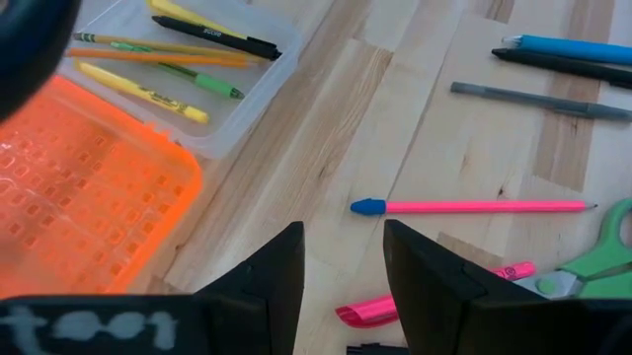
What direction, left or right, puts the gripper in line with the pink pencil at 369,207?
For alignment with the pink pencil at 369,207, the direction of travel is right.
how far the black pen at 606,73 from gripper fingers
(Unit: millimetres)
The black pen at 606,73 lies roughly 315 mm from the fingertips.
Please estimate how far the pink highlighter at 371,314 lies ahead of the gripper tips along its pointing axis. (Unit: millimetres)
The axial distance from the jaws to the pink highlighter at 371,314 is 65 mm.
Along the gripper's pointing direction, would the pink pencil at 369,207 lie beyond a 80 mm advance?
Yes.
Exercise: find the lateral displacement from the fingertips to the pink highlighter at 371,314. (Unit: millimetres)
Relative to the jaws, the side-to-side position of the pink highlighter at 371,314 is 24 mm to the right.
